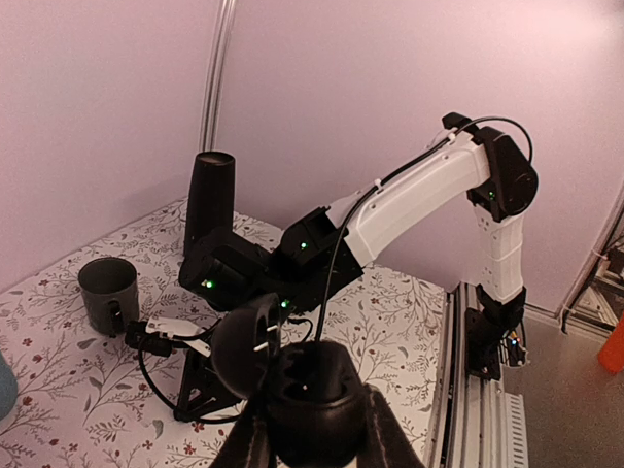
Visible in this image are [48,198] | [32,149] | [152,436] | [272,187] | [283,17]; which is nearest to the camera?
[152,436]

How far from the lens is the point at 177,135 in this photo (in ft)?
2.60

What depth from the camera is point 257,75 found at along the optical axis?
793 millimetres

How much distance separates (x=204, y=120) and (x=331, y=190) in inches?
15.16

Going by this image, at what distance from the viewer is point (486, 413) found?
0.45 m

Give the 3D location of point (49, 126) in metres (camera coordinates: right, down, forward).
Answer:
(-0.440, -0.178, 0.456)

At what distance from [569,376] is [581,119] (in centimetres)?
53.3

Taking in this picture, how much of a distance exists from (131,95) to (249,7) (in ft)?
1.21

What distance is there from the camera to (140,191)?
0.74m

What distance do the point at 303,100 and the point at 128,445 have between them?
747mm

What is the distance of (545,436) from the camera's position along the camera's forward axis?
0.41 meters

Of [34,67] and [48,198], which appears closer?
[34,67]

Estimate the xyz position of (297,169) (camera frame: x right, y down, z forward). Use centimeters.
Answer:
(-3.7, -15.8, 85.0)

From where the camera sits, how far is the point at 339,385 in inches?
2.90

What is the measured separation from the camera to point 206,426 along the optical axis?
37.4cm

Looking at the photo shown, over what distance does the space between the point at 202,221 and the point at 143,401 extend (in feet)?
1.08

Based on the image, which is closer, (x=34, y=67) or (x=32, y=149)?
(x=34, y=67)

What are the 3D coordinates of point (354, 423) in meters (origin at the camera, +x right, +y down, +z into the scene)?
(0.009, 0.041, 0.069)

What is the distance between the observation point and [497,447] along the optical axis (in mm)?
395

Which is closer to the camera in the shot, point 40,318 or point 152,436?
point 152,436

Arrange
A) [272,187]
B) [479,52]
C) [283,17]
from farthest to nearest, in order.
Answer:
1. [272,187]
2. [283,17]
3. [479,52]

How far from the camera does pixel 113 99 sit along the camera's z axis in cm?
56.8

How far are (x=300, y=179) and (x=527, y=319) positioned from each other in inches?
25.64
